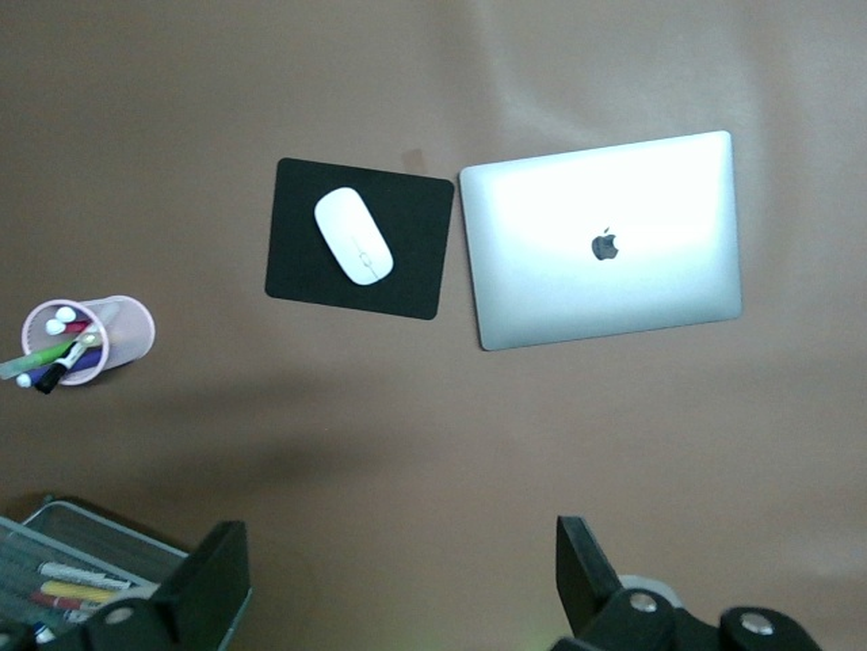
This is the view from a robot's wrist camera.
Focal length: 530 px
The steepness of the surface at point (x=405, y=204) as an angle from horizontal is 0 deg.
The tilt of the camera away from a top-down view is 8 deg.
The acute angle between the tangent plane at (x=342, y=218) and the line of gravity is 84 deg.
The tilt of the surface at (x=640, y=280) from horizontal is 0 deg.
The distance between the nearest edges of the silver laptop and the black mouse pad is 1 cm.
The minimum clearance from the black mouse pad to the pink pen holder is 14 cm.
